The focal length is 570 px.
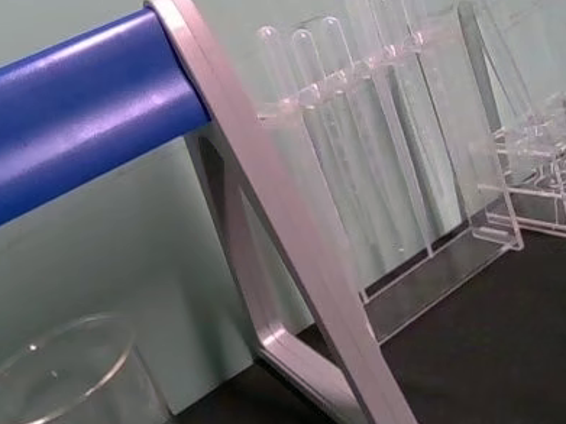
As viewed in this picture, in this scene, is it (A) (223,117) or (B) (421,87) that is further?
(B) (421,87)

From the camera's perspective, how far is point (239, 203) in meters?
0.406

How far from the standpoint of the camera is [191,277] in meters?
0.481

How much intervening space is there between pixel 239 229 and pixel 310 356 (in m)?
0.110

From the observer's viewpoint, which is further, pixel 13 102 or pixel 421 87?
pixel 421 87

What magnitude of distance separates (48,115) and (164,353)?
0.891 feet

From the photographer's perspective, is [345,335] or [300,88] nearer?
[345,335]

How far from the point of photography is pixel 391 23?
1.720ft

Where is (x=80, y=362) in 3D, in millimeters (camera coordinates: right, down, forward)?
(-127, 94, 356)

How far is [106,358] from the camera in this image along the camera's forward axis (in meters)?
0.345

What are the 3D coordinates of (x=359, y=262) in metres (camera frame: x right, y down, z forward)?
(0.067, 0.044, 0.528)

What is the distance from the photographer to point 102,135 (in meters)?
0.277

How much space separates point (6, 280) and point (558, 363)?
1.266 feet

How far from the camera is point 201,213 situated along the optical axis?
1.560 ft

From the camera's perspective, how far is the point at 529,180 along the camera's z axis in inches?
22.83

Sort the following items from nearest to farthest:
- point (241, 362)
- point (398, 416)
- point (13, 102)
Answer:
1. point (13, 102)
2. point (398, 416)
3. point (241, 362)

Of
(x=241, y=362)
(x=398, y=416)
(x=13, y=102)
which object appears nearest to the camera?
(x=13, y=102)

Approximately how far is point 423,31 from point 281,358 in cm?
32.6

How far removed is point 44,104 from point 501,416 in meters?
0.328

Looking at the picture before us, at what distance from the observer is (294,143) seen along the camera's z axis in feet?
1.494

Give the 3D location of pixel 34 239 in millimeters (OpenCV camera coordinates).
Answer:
(-187, 21, 415)

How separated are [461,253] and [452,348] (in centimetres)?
11.6

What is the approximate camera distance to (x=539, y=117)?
628mm
